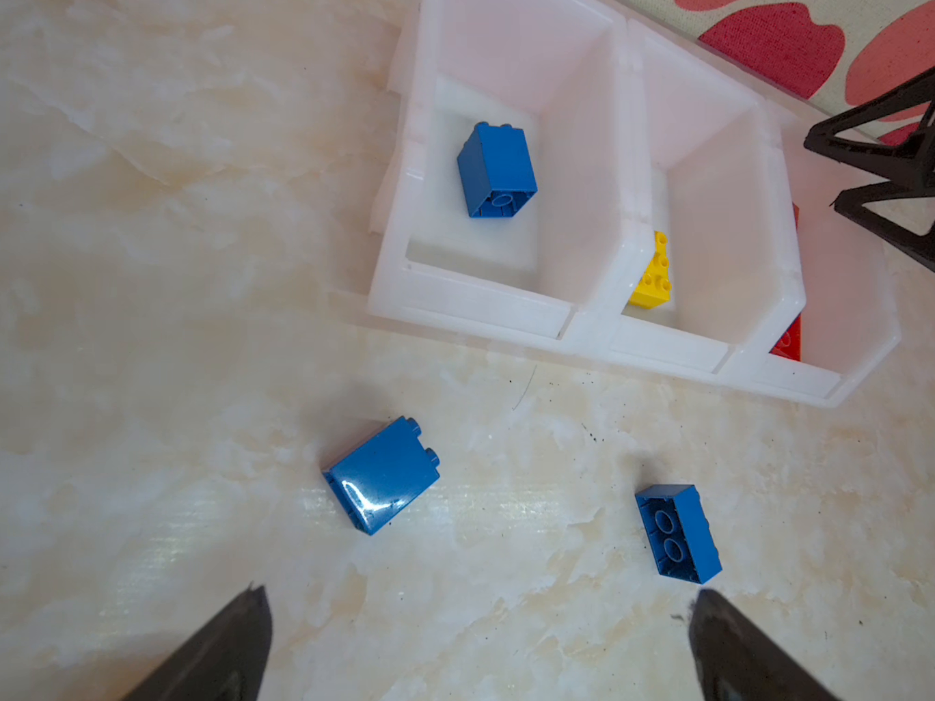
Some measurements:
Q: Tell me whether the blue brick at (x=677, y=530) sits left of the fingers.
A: no
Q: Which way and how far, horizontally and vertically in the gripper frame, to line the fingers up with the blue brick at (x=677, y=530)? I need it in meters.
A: right: 0.121, down: 0.127
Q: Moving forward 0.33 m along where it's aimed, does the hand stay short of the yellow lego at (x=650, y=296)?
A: no
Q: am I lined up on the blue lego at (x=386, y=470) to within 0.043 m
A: no
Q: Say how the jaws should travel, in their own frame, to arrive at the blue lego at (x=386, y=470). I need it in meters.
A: left: 0.039, down: 0.046, forward: 0.096
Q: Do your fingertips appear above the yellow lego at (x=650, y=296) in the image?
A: no
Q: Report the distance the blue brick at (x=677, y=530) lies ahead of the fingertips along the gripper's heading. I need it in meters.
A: 0.138
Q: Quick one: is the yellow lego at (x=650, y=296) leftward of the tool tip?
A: no
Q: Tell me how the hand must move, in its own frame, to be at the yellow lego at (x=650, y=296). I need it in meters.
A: right: 0.119, down: 0.022, forward: 0.229
